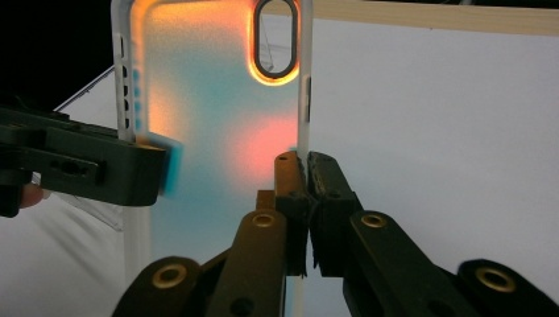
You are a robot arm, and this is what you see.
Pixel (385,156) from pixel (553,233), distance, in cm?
about 11.5 cm
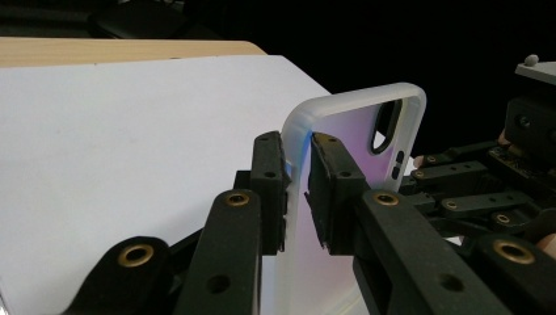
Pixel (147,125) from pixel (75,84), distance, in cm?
about 9.6 cm
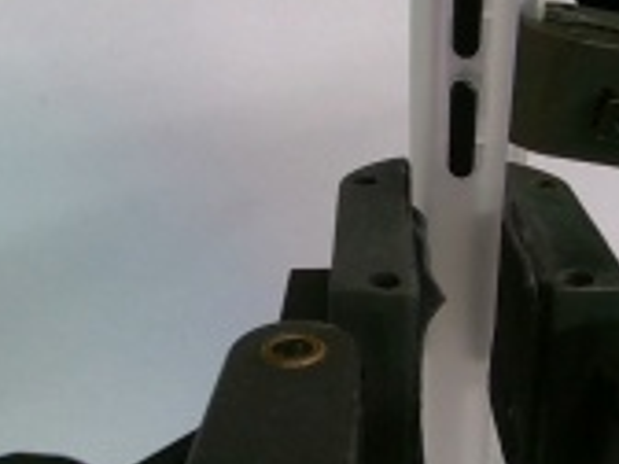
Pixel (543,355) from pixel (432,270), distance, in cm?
about 2.1 cm
